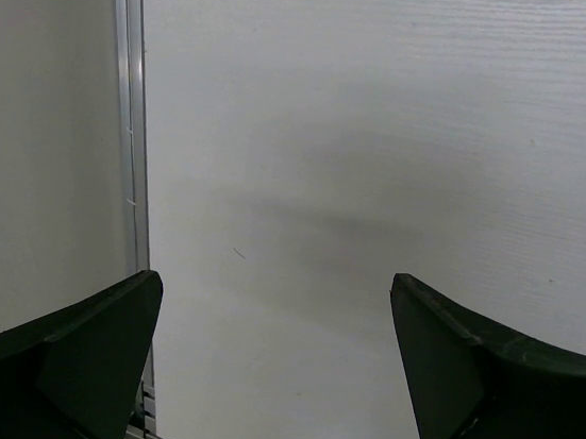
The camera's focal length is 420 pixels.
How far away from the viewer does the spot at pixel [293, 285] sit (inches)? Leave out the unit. 12.9
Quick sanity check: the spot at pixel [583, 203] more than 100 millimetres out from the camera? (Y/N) Y
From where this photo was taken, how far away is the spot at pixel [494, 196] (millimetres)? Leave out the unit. 254
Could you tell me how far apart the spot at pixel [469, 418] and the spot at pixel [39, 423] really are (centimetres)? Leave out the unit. 8.6
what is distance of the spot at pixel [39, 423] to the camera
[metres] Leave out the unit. 0.079
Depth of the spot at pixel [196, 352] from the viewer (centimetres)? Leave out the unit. 39.1
